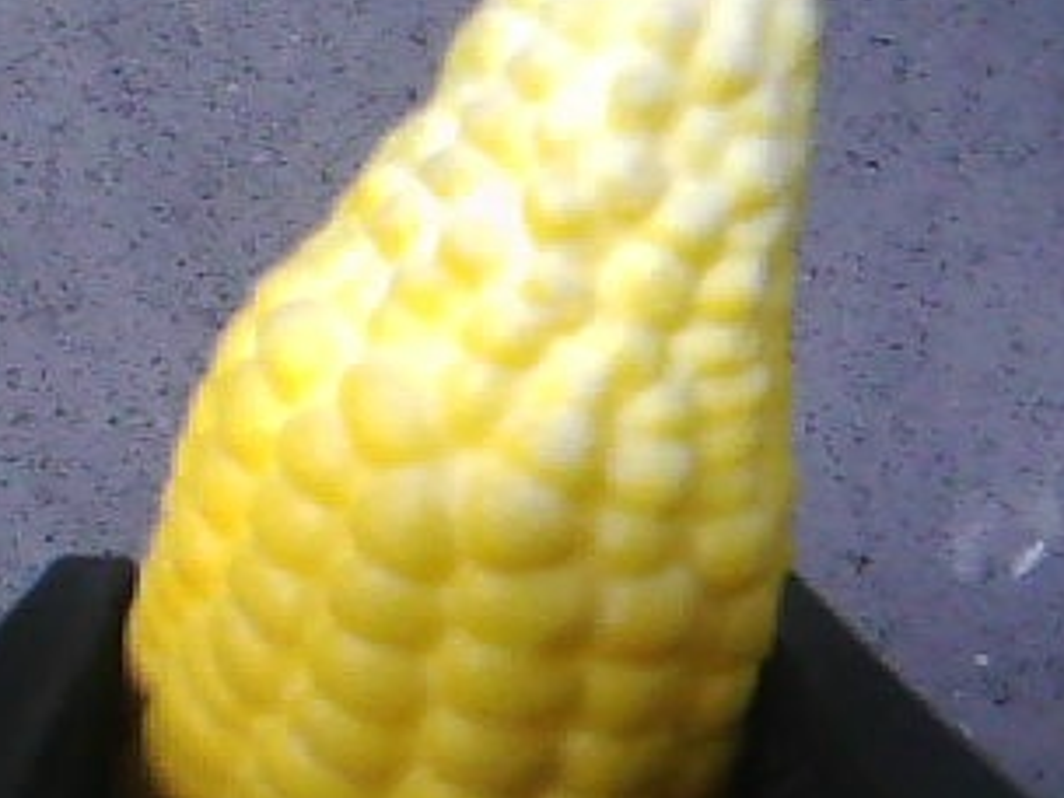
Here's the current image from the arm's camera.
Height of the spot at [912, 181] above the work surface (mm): 0
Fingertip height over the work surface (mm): 306
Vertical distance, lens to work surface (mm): 424
